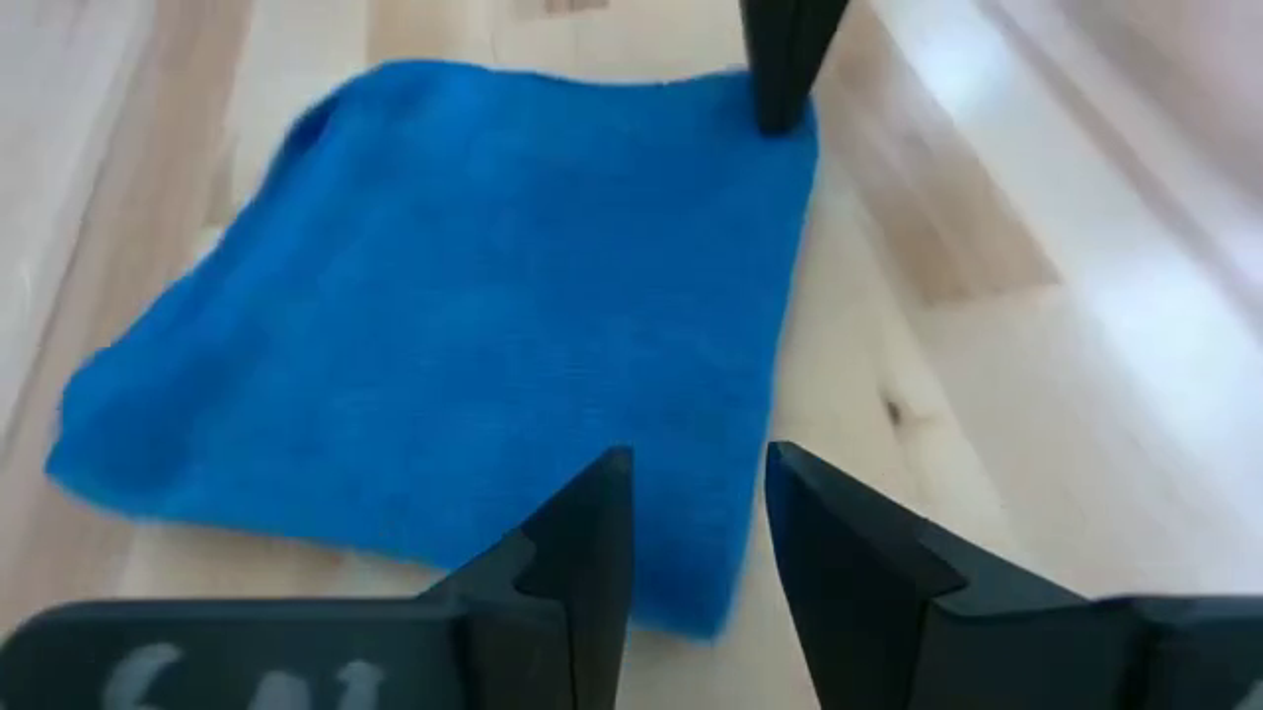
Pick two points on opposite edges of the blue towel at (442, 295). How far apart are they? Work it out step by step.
Real span ≈ 14.0 cm
Endpoints: (217, 247), (773, 366)
Span in the image = sqrt((773 - 217)^2 + (366 - 247)^2) = 569 px
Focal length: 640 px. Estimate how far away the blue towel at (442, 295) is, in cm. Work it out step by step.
Depth = focal length * real span / span in the image = 640 * 14.0 / 569 = 15.7 cm
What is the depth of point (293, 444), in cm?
13.0
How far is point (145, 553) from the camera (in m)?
0.130
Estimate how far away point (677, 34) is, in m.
0.226
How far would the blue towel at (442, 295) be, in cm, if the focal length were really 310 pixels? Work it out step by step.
Depth = focal length * real span / span in the image = 310 * 14.0 / 569 = 7.6 cm
